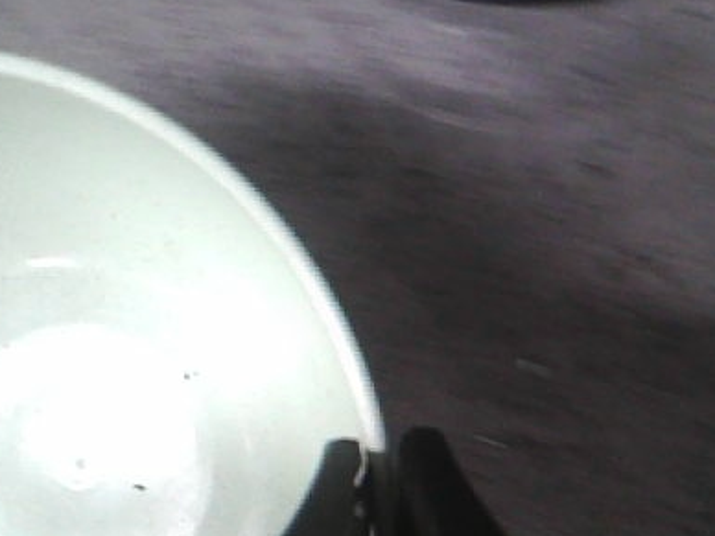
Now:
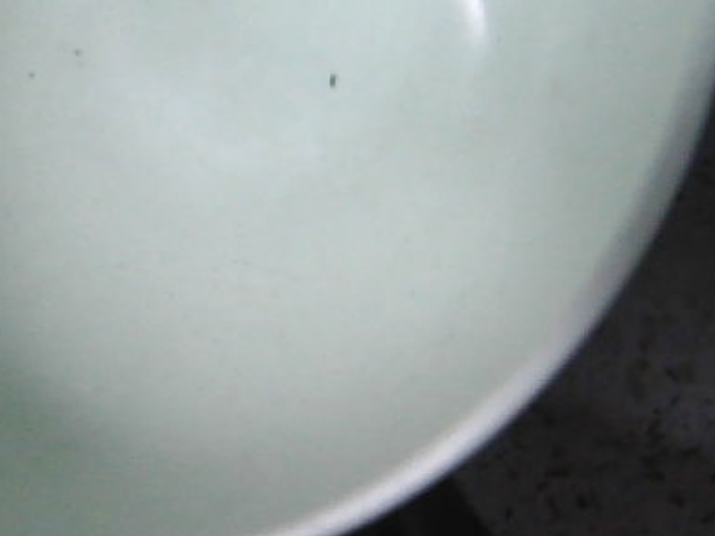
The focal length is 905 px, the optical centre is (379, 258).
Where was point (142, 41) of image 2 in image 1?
out of view
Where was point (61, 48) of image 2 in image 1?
out of view
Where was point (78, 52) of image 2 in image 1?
out of view
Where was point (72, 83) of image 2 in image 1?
out of view
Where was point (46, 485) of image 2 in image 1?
out of view
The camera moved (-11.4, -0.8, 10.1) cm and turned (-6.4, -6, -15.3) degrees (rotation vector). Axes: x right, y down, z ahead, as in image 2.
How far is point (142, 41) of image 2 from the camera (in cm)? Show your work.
Match in image 1: out of view, so can't triangulate
Estimated depth ≈ 14.5 cm
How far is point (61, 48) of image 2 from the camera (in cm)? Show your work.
Match in image 1: out of view, so can't triangulate
Estimated depth ≈ 14.5 cm
